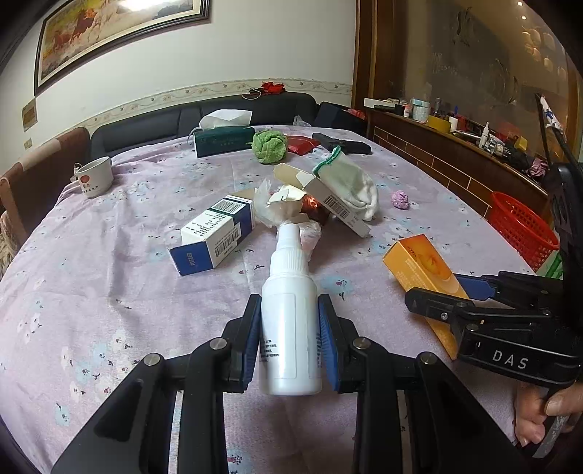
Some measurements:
Tell me how far into the scene the pink paper ball at (400, 199) sits, measured from the camera. In centimeters, please.
Around 29.5 cm
Depth of the point at (173, 220) from the viewer in centimeters?
Around 25.9 cm
Distance from the red packet at (302, 142) to the green cloth ball at (268, 145) in centimeters?
Around 12.6 cm
How far away from the viewer does the red packet at (302, 142) sit in centimeters?
Around 49.0 cm
How far is the white spray bottle at (289, 321) away from the long white box at (335, 204) in centimeters?
Around 12.4 cm
Identify whichever of the white glove at (353, 182) and the green tissue box at (224, 140) lies farther from the camera.
The green tissue box
The blue-and-white box at (215, 233) vs the green cloth ball at (268, 145): is the first one nearer the camera?
Yes
Distance of the white spray bottle at (289, 321) from the lens in centimeters?
Around 9.6 cm
